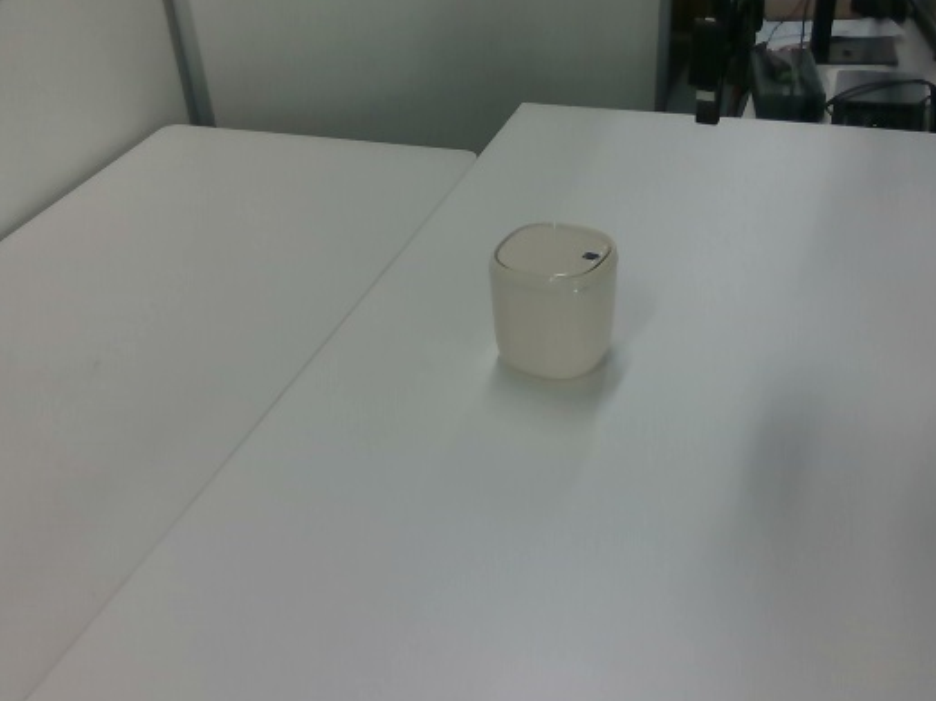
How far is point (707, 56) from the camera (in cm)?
95.7
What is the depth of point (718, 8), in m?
0.961
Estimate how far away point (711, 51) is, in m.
0.953
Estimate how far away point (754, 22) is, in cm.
101.6
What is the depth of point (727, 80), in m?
1.082
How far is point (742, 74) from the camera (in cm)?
107.2
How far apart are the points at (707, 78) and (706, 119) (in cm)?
4.9
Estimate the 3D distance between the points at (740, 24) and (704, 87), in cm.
6.6
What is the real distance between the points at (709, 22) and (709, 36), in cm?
1.2
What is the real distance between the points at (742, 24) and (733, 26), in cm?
1.0
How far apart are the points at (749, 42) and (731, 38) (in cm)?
7.5
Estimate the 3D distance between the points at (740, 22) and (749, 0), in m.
0.040
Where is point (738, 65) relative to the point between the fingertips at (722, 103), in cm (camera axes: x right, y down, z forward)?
2.0, -4.1, 1.6
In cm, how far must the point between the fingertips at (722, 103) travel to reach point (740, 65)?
4.8
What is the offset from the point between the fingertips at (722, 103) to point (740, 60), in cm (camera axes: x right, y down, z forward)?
2.0, -4.5, 1.2
